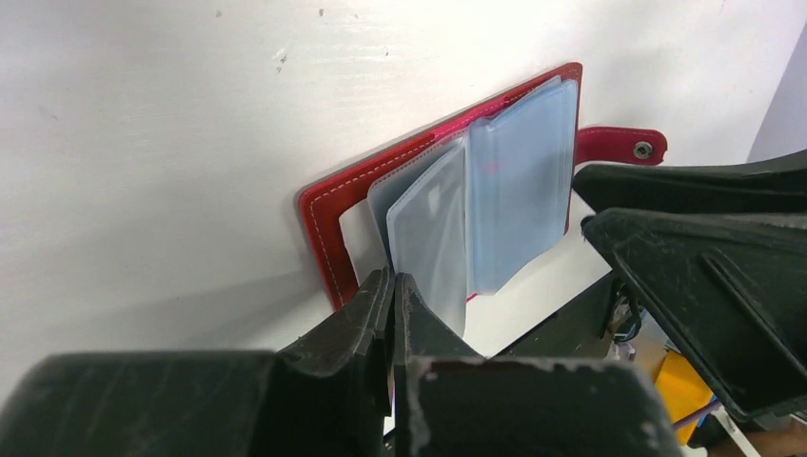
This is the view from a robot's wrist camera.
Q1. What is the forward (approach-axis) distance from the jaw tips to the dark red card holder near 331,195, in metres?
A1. 0.016 metres

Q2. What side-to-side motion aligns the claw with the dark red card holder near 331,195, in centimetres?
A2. Left: 2.1 centimetres

